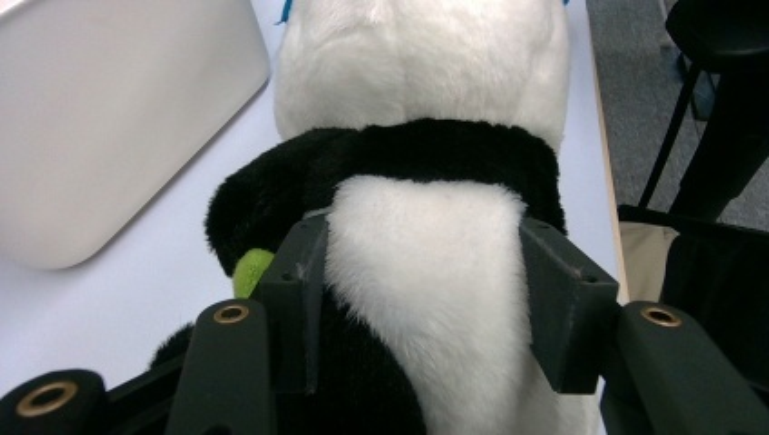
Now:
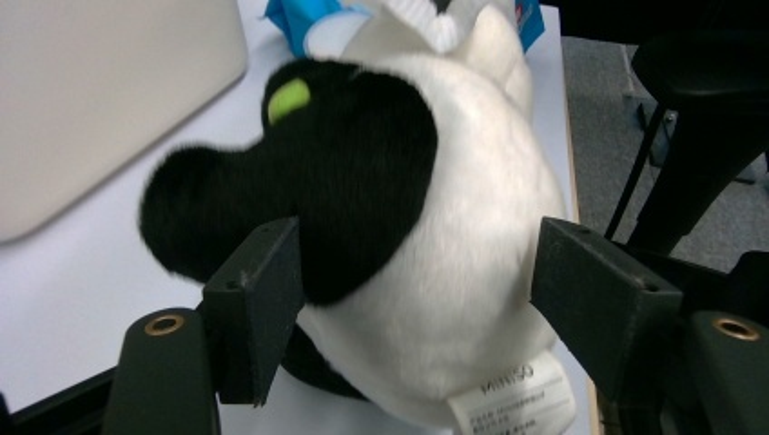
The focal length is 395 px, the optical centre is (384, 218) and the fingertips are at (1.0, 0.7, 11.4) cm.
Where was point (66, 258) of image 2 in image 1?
[125, 276]
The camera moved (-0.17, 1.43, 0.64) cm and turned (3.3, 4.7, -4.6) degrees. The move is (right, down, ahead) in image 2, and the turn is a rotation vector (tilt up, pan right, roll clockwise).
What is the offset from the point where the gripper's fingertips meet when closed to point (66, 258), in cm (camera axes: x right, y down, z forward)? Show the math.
In image 1: (125, 276)
Lens distortion: small
With the camera's turn undone = (125, 276) rotated by (-3.3, -4.7, 4.6) degrees = (68, 280)
Disparity in y = 280 - 258 = 22 px
Pixels from centre = 280 - 218 = 62 px
Depth = (focal length * move down - pixels from centre * move ahead) / disparity = (395 * 1.43 - 62 * 0.64) / 22 = (564.85 - 39.68) / 22 = 525.17 / 22 = 23.9 cm
Right of the camera ~ -19.5 cm
Down from the camera ~ 2.5 cm
Offset = (right, down, depth) - fingertips = (-19.5, 2.5, 23.9) - (1.0, 0.7, 11.4) = (-20.5, 1.8, 12.5) cm
Would closing now pinch that exact spot? no
